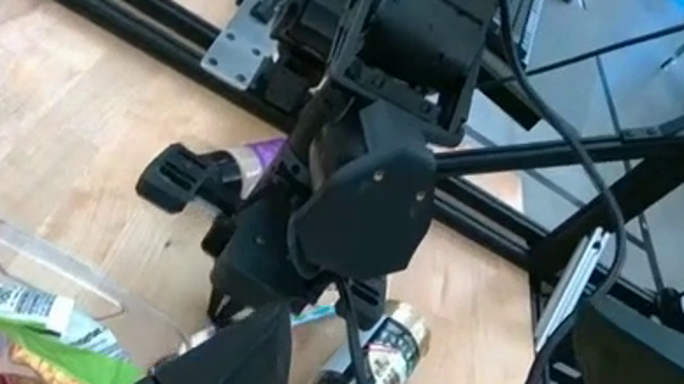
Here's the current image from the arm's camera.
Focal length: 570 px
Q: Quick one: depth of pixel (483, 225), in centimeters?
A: ~65.4 cm
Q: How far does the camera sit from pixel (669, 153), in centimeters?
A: ~52.7 cm
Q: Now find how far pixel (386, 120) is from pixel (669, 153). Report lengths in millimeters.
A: ~390 mm
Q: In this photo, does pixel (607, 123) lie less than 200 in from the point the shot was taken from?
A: yes
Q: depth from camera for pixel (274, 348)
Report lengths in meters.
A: ~0.092 m
